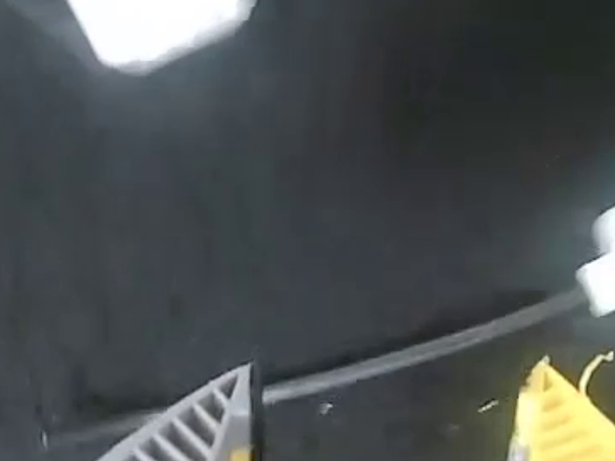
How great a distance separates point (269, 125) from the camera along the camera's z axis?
0.552 ft

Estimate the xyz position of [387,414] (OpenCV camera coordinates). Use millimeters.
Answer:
(19, 43, 178)

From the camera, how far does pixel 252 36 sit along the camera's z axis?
6.51 inches

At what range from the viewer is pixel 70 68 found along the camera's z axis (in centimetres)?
16.9

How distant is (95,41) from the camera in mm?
159

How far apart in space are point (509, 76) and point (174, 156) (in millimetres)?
74

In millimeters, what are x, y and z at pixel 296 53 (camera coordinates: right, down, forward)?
(-2, -37, 165)

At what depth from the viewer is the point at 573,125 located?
6.46 inches

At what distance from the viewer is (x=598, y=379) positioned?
17.3 centimetres

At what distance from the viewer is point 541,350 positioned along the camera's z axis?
17.3cm

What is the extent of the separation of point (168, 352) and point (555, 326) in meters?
0.089

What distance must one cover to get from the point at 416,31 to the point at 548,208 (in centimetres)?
4.7

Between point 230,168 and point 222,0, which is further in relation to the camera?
point 230,168

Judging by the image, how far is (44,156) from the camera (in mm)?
173

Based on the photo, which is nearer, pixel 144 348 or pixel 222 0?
pixel 222 0

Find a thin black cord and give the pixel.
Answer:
[409,352]

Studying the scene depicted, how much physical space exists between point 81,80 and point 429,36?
0.074 metres
